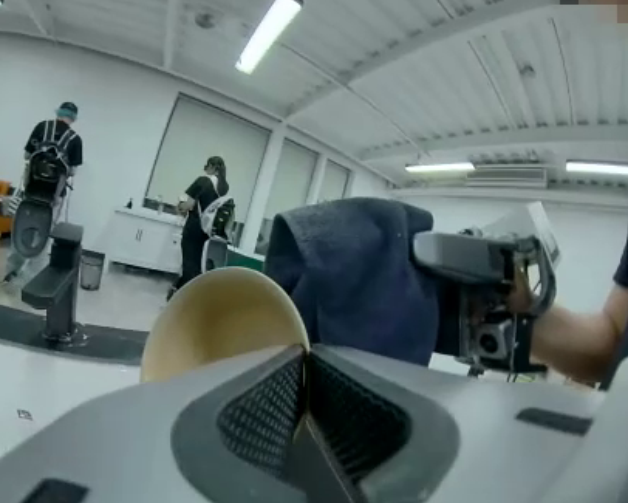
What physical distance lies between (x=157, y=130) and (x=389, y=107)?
10.552 feet

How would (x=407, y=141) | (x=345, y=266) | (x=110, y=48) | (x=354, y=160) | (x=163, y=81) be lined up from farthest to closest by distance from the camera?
(x=354, y=160)
(x=407, y=141)
(x=163, y=81)
(x=110, y=48)
(x=345, y=266)

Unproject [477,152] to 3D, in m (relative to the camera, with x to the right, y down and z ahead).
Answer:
(2.501, -1.450, 2.984)

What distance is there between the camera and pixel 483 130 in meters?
2.495

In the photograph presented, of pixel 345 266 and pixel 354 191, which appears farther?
pixel 354 191

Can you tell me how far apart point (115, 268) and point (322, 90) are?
11.573ft

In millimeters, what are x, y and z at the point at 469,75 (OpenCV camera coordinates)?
(1563, -1686, 1699)

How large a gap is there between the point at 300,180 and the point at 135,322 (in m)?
3.424

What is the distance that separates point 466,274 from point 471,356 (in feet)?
0.318

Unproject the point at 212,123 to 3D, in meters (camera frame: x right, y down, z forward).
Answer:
(-1.541, -1.960, 3.063)

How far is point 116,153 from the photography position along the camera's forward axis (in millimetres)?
2355

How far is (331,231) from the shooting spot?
0.448 feet

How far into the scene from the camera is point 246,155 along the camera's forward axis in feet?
11.477

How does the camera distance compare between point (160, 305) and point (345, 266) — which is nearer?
point (345, 266)

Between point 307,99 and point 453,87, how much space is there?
1.904 metres

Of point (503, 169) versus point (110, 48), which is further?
point (503, 169)

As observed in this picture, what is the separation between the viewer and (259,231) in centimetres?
381.1

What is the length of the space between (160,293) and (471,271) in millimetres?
2844

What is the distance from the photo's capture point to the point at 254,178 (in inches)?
144.51

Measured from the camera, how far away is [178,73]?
2.344 meters

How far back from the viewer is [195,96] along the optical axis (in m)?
2.770

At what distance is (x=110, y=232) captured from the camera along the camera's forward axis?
7.101ft

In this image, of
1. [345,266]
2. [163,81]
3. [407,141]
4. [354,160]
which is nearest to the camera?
[345,266]
